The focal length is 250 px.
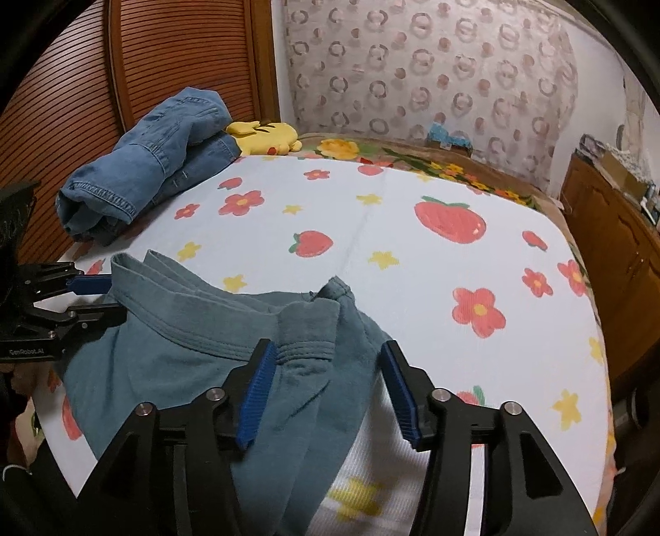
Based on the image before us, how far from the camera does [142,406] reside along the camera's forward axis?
0.06 metres

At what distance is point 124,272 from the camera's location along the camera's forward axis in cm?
15.1

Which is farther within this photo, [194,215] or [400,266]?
[194,215]

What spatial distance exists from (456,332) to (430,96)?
186.7 cm

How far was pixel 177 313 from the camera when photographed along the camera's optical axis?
0.14 meters

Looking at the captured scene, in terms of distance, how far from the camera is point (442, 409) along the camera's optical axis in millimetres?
69

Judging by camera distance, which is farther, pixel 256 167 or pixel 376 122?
pixel 376 122

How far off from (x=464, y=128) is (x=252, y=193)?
1.78 metres

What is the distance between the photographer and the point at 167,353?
0.13 meters

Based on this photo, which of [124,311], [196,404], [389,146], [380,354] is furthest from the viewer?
[389,146]

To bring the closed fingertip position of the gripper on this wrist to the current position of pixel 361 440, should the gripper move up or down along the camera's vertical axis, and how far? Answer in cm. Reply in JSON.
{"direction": "down", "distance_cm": 4.1}

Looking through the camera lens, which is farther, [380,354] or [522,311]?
[522,311]

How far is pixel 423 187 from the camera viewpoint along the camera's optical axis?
28.8 centimetres

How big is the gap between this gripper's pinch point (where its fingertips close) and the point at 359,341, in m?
0.02

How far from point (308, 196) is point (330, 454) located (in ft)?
0.82

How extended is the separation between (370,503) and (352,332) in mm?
90

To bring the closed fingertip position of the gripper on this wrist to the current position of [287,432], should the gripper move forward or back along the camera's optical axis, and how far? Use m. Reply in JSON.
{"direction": "back", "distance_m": 0.028}

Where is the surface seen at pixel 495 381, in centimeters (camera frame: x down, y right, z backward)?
(6.0, 10.2, -12.6)

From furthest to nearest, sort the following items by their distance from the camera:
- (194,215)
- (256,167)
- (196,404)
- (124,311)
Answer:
(256,167), (194,215), (124,311), (196,404)

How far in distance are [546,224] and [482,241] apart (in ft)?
0.45

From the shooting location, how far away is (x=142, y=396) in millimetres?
110

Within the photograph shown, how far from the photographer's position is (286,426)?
0.10m

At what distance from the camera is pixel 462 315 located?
0.533ft

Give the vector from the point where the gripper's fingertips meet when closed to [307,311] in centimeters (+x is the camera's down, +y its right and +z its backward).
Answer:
(-2.2, -1.1, -0.6)

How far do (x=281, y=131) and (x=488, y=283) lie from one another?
1100 mm

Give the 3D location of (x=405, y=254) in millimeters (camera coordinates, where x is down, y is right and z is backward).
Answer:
(-24, 64, -207)

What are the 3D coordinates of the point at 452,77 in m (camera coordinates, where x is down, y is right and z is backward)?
(-1.366, 0.827, -1.158)
